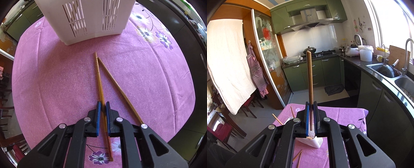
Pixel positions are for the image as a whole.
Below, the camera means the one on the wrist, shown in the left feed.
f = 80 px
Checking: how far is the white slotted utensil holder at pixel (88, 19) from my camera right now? 0.091 meters.
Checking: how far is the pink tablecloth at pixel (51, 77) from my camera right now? 0.134 meters.
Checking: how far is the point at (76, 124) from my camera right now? 0.068 meters.
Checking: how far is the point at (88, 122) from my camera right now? 0.074 meters.
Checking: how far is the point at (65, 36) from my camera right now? 0.113 meters.
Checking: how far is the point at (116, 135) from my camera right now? 0.066 meters.
